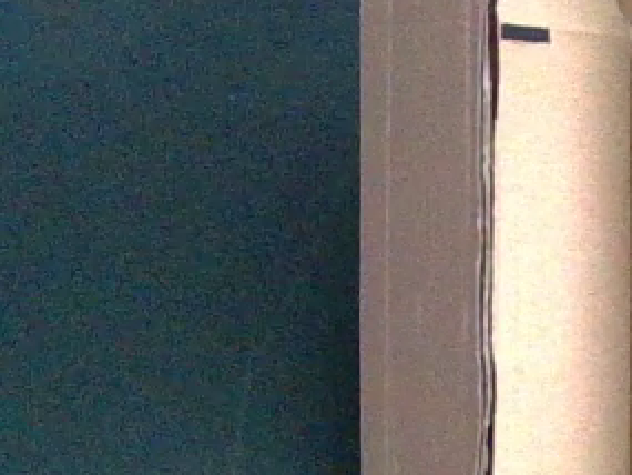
which nearer the point at <566, 87> vs the point at <151, 267>:
the point at <566, 87>
the point at <309, 445> distance from lens:
32 cm
camera range to the point at <324, 234>:
34 cm
